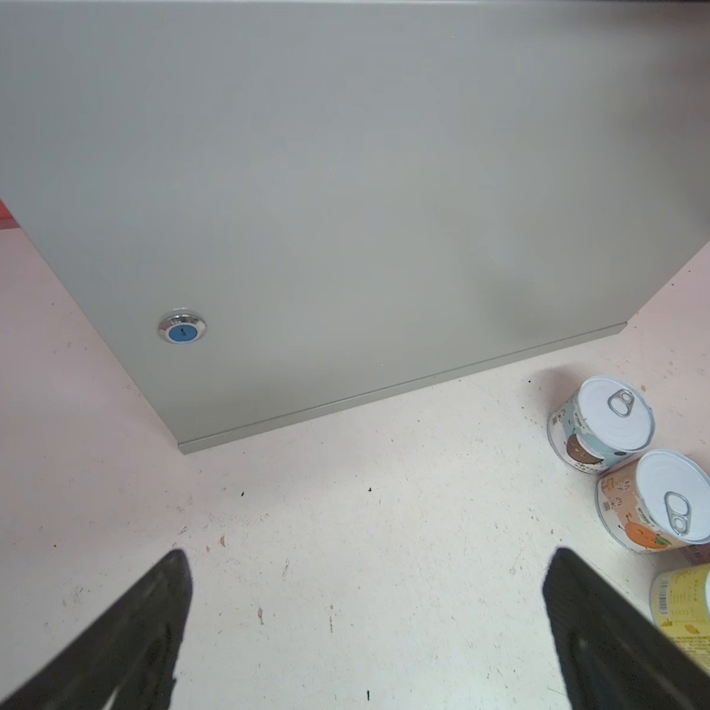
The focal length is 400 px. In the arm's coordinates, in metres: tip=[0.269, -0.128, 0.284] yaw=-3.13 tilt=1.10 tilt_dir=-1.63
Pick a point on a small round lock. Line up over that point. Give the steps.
Small round lock: pixel (181, 326)
Spot straight below the gripper: (319, 635)
Error right in the image ~ -0.099 m
Error up in the image ~ 0.137 m
Image right, in the arm's axes = (cos(yaw), sin(yaw)) = (cos(-3.13), sin(-3.13)) = (-1.000, -0.012)
Image up, in the arm's axes = (-sin(yaw), cos(yaw)) = (0.012, -1.000)
Move = error right * image right + error up * image up = -0.099 * (-1.000, -0.012) + 0.137 * (0.012, -1.000) = (0.101, -0.136) m
Target = tip + move = (0.269, -0.128) + (0.101, -0.136) = (0.370, -0.264) m
Length of the move = sqrt(0.101**2 + (-0.136)**2) = 0.169 m
Lined up already (within 0.02 m)? 0.169 >= 0.02, so no
